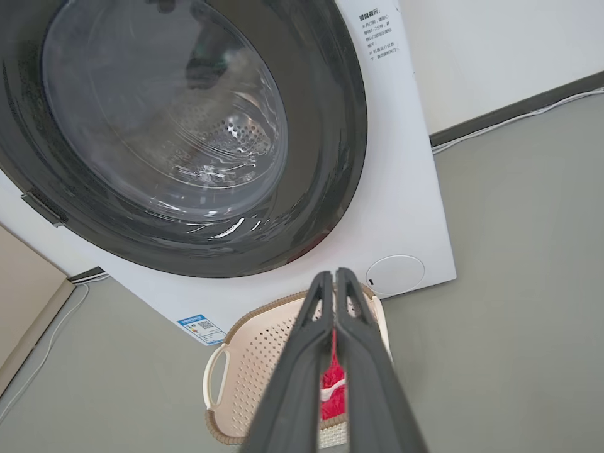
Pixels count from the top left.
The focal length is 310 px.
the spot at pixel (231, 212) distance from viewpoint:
53 centimetres.
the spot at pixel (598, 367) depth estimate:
36 centimetres.
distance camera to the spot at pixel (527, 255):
54 centimetres.
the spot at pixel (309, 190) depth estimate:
46 centimetres.
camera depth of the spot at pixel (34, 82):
41 centimetres.
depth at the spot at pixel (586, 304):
43 centimetres.
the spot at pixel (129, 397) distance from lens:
80 centimetres.
